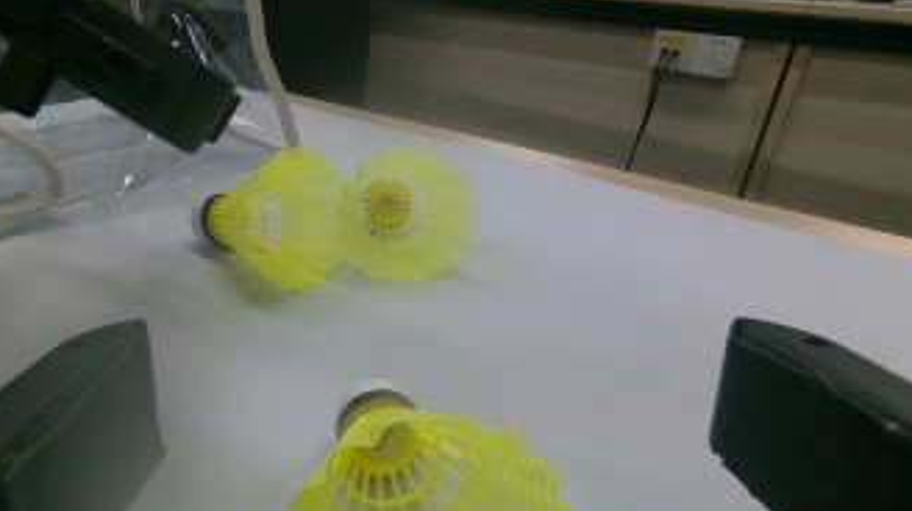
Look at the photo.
Reading the picture like a line of English text, which of the yellow shuttlecock at column 407, row 195 or the wall socket at column 710, row 51 would you reach first?
the yellow shuttlecock

If the yellow shuttlecock at column 407, row 195 and the wall socket at column 710, row 51 swapped places, would the yellow shuttlecock at column 407, row 195 end up farther right in the picture?
yes

